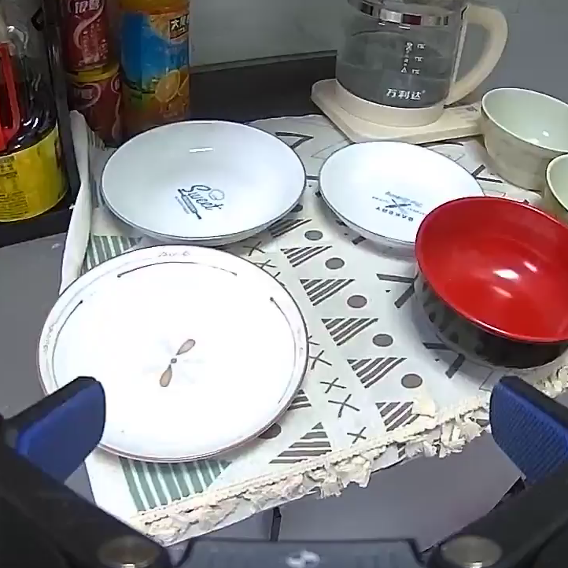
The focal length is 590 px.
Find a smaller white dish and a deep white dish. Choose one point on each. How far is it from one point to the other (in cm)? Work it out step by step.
Smaller white dish: pixel (389, 193), depth ≈ 60.1 cm
Deep white dish: pixel (201, 182), depth ≈ 59.3 cm
Gap across the image ≈ 19.3 cm
Depth gap = 60.1 - 59.3 = 0.8 cm
Straight-line distance = √(gap across the image² + depth gap²) = √(19.3² + 0.8²) = 19.3 cm
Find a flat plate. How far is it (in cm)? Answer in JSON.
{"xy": [172, 351], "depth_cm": 42.7}
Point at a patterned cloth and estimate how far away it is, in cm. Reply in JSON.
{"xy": [353, 347], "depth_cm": 45.3}
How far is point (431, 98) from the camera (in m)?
0.653
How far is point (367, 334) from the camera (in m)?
0.464
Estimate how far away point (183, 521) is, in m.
0.341
